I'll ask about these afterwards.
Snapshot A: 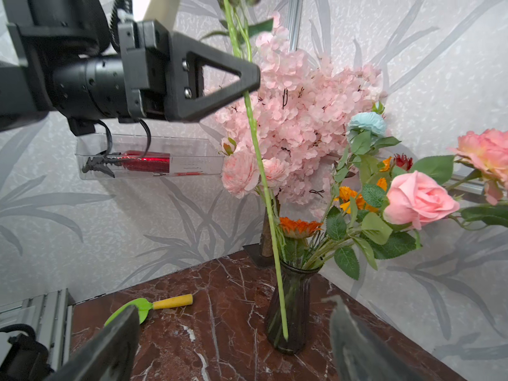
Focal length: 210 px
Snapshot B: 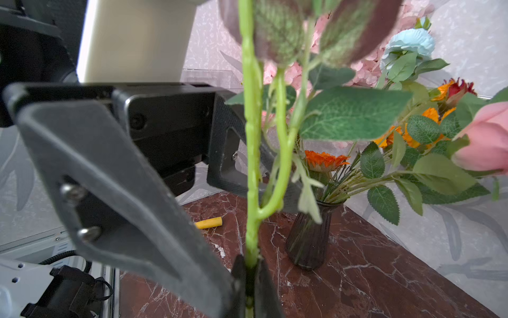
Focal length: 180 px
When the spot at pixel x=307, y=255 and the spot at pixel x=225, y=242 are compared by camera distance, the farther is the spot at pixel x=225, y=242.
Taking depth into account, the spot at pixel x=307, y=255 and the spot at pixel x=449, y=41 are 21.7 in apart.
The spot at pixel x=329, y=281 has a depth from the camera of 17.2 in.
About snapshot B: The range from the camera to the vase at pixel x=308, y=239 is 16.8 in.
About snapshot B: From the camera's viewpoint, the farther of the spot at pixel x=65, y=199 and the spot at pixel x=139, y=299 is the spot at pixel x=139, y=299.
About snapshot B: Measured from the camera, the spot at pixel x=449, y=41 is 15.4 in away.
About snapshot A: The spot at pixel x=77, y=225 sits 20.9 in from the camera.
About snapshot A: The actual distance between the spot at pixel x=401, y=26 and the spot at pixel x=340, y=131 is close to 10.1 in.
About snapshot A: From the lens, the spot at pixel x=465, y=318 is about 20.4 in away.
